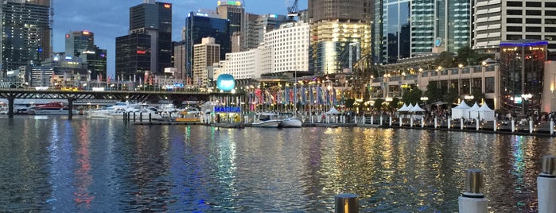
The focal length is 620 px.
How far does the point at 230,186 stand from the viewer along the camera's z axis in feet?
93.0

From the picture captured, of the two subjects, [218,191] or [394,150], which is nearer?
[218,191]

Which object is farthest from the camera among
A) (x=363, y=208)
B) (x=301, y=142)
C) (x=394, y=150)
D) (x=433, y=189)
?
(x=301, y=142)

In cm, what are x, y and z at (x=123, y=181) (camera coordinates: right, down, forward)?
(-751, 366, 3011)

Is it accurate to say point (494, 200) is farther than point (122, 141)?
No

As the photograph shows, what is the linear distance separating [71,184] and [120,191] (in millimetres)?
3522

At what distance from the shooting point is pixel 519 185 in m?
27.9

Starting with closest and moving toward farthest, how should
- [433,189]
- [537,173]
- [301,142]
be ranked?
[433,189] < [537,173] < [301,142]

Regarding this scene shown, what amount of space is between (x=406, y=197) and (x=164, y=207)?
959 cm

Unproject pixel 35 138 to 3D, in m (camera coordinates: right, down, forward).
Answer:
(-26.70, 3.55, 68.12)

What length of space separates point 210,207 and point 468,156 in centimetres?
2494

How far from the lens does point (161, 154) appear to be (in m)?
46.0

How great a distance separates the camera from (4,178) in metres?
31.1

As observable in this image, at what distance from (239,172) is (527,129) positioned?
4959 centimetres

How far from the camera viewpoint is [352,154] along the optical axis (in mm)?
45219

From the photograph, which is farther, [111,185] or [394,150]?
[394,150]

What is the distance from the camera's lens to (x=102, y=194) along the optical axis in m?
26.1

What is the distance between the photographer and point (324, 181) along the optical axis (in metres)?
29.7

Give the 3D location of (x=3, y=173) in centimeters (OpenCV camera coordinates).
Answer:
(-1471, 360, 3319)

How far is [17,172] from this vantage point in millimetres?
33938

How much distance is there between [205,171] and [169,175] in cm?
251

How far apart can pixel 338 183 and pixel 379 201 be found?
4894 millimetres

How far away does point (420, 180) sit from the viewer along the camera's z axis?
30.1 metres
